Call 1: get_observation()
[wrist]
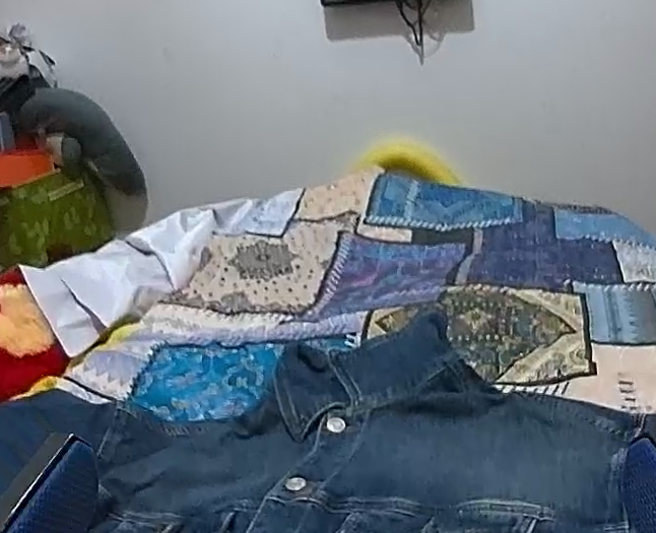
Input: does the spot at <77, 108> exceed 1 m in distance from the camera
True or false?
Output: true
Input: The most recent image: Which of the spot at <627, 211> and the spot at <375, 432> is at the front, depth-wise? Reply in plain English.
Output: Of the spot at <627, 211> and the spot at <375, 432>, the camera is closer to the spot at <375, 432>.
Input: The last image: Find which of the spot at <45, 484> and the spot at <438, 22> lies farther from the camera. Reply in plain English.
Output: Of the spot at <45, 484> and the spot at <438, 22>, the one sitting further away is the spot at <438, 22>.
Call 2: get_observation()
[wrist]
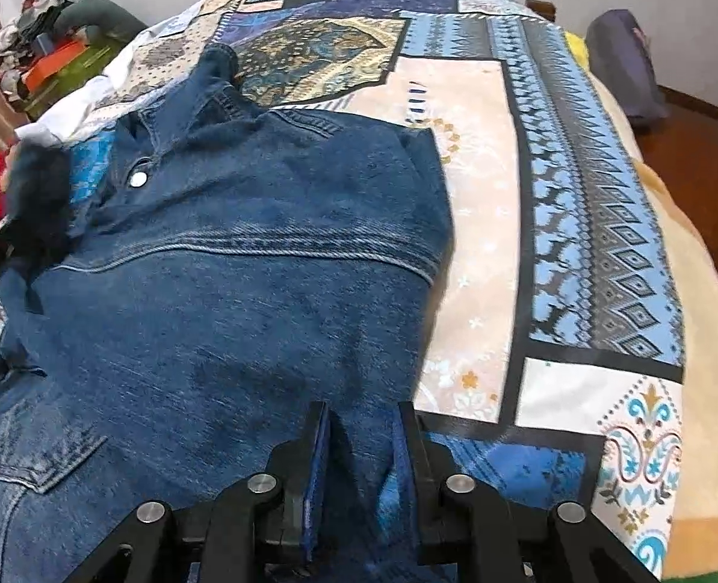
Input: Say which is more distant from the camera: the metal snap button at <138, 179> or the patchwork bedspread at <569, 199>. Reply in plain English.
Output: Measured from the camera, the farther of the metal snap button at <138, 179> and the patchwork bedspread at <569, 199> is the metal snap button.
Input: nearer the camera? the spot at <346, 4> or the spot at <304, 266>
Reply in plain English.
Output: Between the spot at <304, 266> and the spot at <346, 4>, the nearer to the camera turns out to be the spot at <304, 266>.
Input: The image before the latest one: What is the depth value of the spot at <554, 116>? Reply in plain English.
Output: Seen from the camera, the spot at <554, 116> lies at a depth of 1.63 m.
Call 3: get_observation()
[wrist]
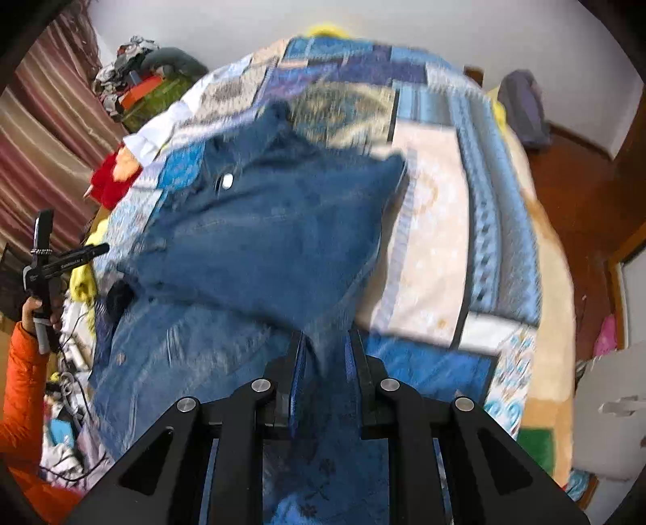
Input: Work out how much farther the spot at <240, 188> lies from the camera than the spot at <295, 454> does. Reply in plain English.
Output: The camera's distance to the spot at <240, 188> is greater than its distance to the spot at <295, 454> by 0.19 m.
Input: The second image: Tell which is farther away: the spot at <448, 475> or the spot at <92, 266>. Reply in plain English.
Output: Out of the spot at <448, 475> and the spot at <92, 266>, the one further from the camera is the spot at <92, 266>.
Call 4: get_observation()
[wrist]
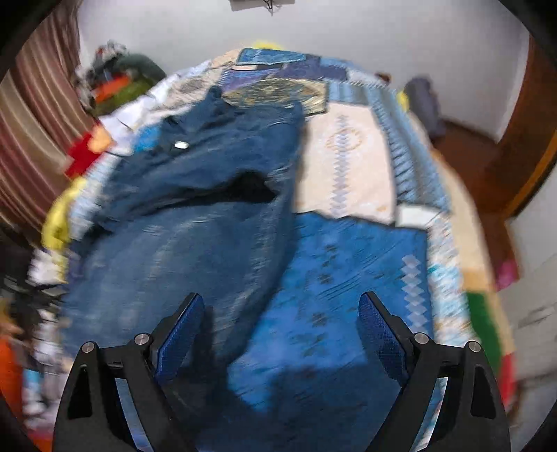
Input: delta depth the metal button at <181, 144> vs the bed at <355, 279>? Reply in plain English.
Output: The depth of the metal button at <181, 144> minus the depth of the bed at <355, 279> comes out to 0.22 m.
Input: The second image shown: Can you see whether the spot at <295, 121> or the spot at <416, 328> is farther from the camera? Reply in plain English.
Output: Comparing the spot at <295, 121> with the spot at <416, 328>, the object at greater depth is the spot at <295, 121>.
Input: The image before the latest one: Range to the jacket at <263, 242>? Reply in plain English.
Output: The distance from the camera to the jacket at <263, 242> comes out to 0.25 m.
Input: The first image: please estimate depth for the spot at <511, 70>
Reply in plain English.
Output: The depth at the spot at <511, 70> is 1.61 m.
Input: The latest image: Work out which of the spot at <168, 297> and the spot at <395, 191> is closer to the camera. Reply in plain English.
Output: Between the spot at <168, 297> and the spot at <395, 191>, the one that comes first in depth is the spot at <168, 297>.
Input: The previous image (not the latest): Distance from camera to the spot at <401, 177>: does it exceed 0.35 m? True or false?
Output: false
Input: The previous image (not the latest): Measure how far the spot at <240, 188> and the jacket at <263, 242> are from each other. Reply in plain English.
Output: Between the spot at <240, 188> and the jacket at <263, 242>, the distance is 0.13 m.
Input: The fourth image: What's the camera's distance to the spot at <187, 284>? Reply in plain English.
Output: The spot at <187, 284> is at a depth of 0.14 m.
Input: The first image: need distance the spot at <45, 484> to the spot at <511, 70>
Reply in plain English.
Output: The vector from the spot at <45, 484> to the spot at <511, 70> has a length of 1.72 m.
